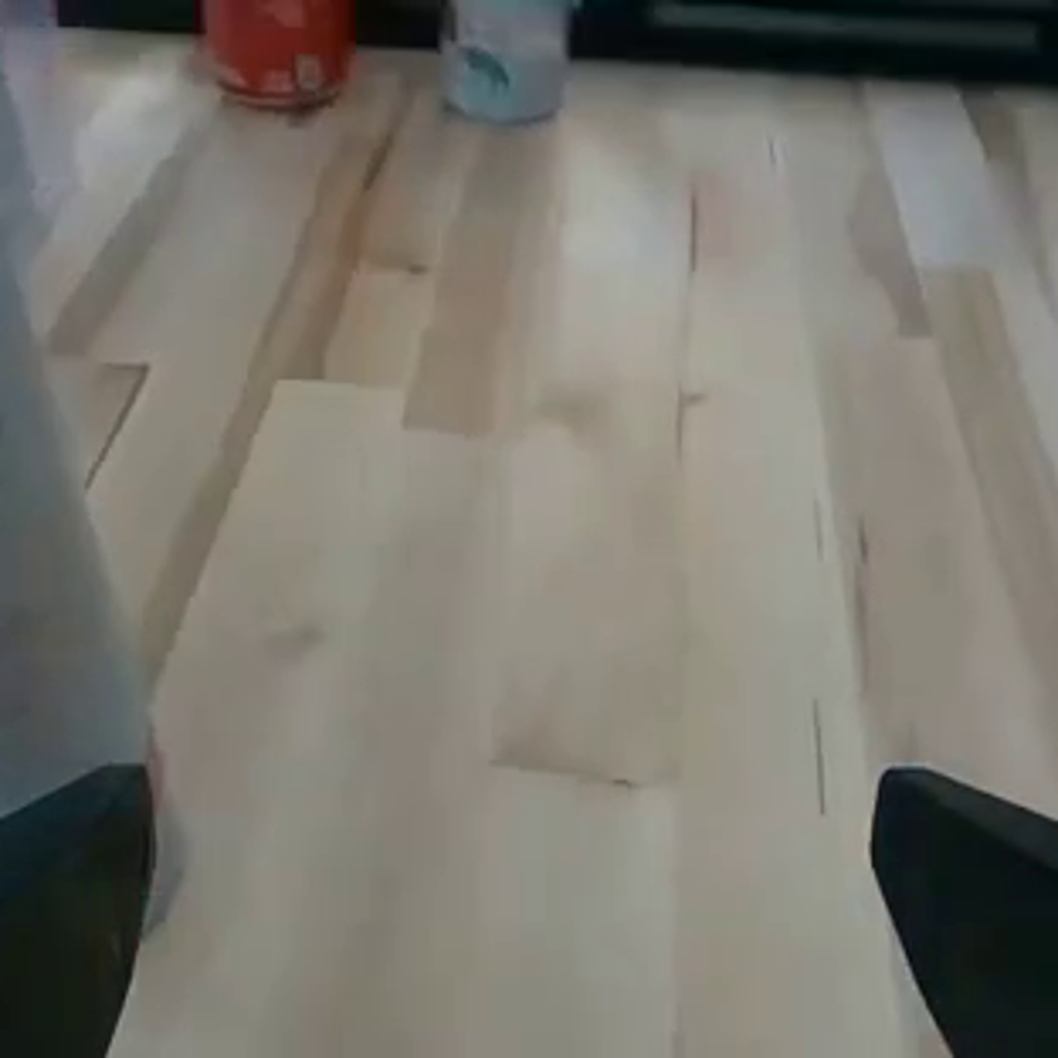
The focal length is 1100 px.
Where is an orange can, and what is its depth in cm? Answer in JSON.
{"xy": [293, 79], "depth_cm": 49.0}
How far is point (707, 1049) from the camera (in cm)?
22.0
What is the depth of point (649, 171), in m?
0.465
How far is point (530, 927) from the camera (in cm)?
23.8
